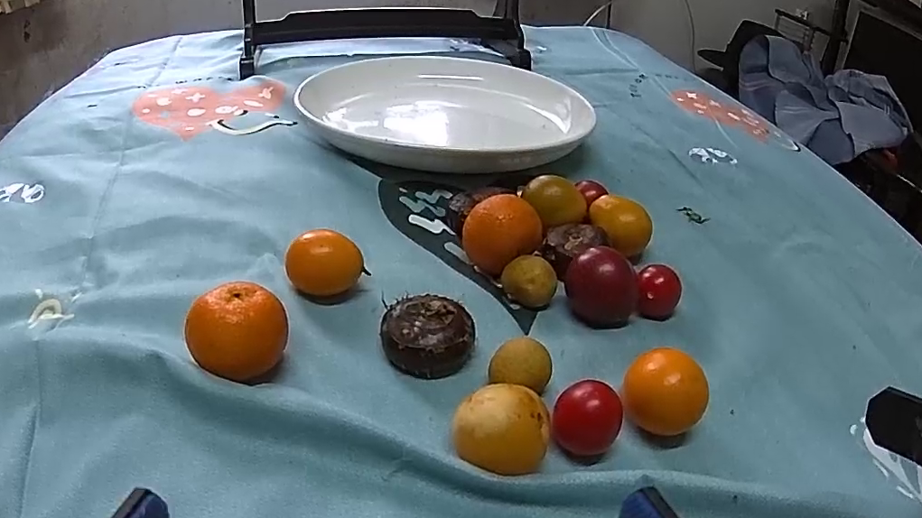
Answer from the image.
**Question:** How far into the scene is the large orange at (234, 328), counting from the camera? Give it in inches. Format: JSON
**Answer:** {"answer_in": 8.8}

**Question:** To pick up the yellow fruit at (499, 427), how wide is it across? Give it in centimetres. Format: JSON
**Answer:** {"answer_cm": 3.6}

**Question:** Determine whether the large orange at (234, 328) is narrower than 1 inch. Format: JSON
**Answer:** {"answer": false}

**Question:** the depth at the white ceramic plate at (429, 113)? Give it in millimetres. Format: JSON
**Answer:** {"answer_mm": 478}

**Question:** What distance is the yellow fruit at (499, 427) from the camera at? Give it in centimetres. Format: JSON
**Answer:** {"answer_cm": 19.1}

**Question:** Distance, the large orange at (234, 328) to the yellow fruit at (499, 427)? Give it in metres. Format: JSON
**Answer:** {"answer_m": 0.114}

